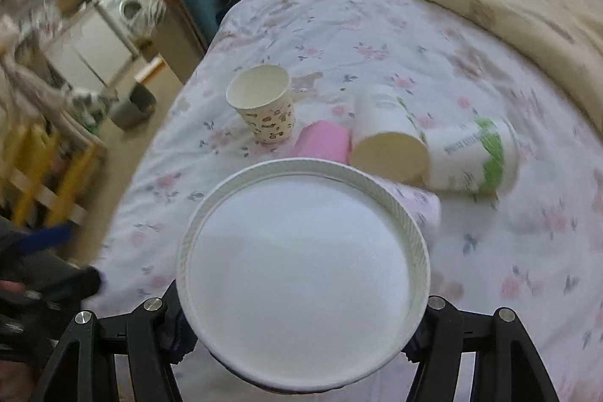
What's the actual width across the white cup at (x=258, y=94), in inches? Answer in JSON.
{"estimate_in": 2.3}

